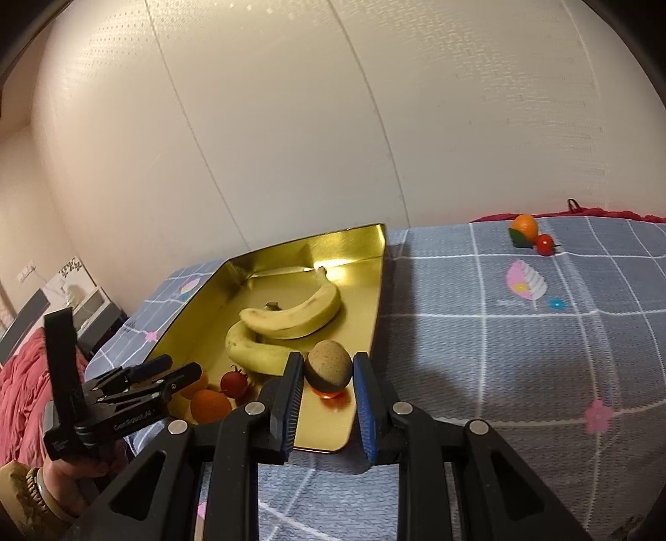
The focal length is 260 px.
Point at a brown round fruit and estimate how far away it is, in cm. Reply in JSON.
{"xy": [328, 364], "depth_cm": 11.3}
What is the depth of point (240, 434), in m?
0.07
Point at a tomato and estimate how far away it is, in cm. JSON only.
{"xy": [545, 245], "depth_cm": 22.1}
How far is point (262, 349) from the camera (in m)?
0.24
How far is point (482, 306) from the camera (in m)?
0.22
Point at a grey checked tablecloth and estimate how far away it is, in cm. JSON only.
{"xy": [520, 354], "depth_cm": 16.3}
